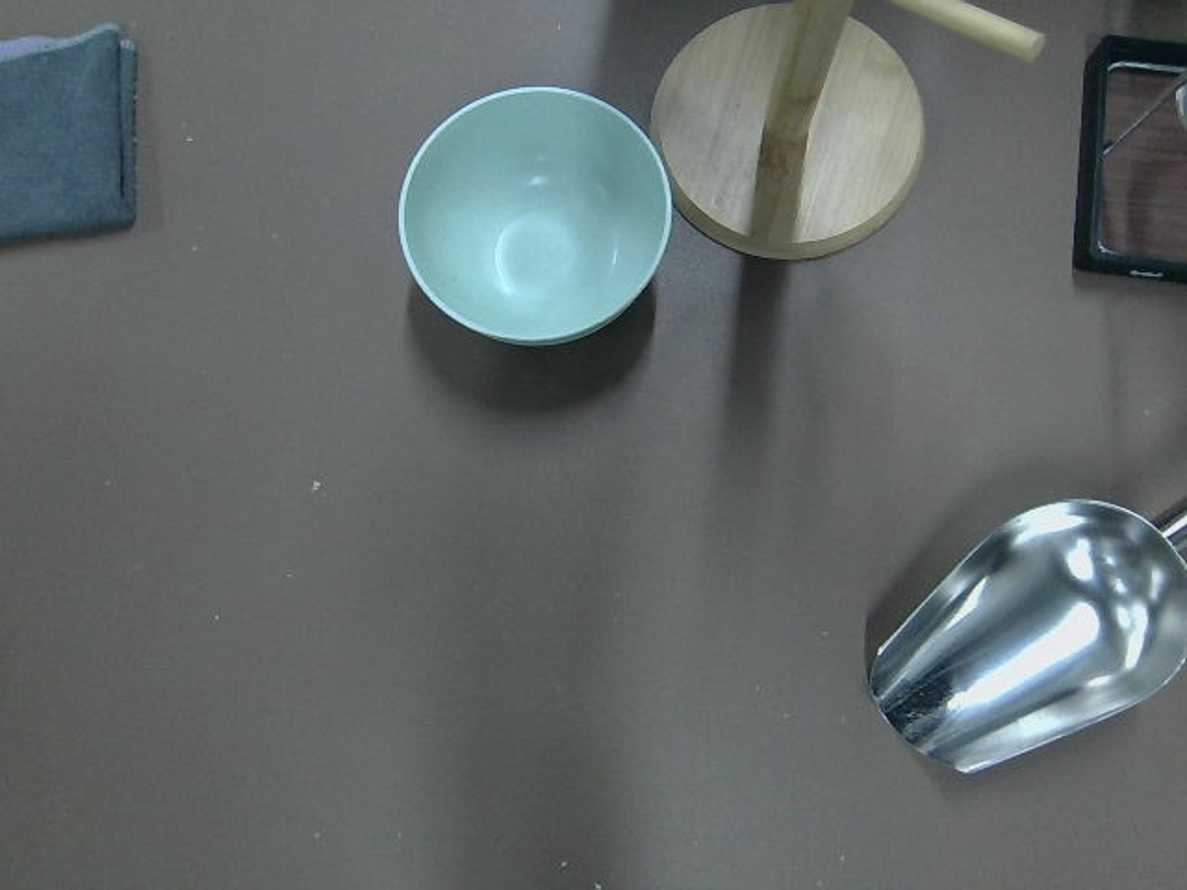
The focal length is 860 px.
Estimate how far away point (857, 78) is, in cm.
47.3
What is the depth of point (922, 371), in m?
0.452
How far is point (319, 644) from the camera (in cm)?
44.1
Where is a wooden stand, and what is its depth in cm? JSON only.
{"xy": [789, 121], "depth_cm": 44.6}
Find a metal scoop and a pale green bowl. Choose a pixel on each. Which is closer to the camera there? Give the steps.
Metal scoop: at (1030, 640), depth ≈ 40.9 cm
Pale green bowl: at (535, 212), depth ≈ 46.8 cm
Compare the depths: 40.9 < 46.8
Closer: metal scoop
